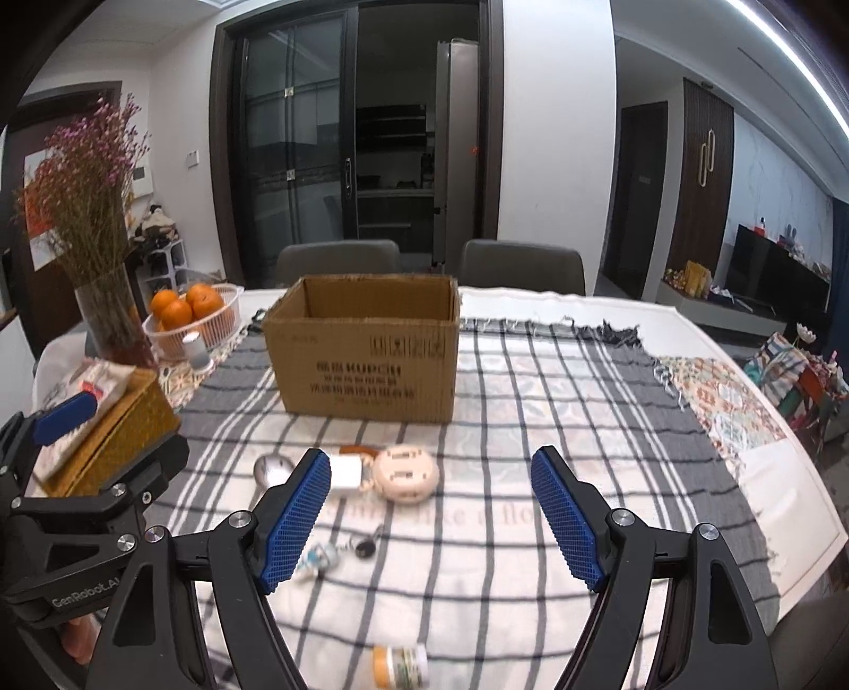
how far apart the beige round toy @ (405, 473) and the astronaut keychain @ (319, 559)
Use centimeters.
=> It comes to 12.2 cm.
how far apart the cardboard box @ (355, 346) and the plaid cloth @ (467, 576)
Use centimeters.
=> It comes to 26.3 cm.
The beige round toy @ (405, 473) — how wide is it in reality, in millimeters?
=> About 68 mm across.
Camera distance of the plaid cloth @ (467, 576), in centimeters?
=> The depth is 25.5 cm.
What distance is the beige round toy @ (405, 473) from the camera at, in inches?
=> Maybe 12.5 in.
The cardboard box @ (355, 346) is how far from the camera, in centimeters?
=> The camera is 35.3 cm from the cardboard box @ (355, 346).
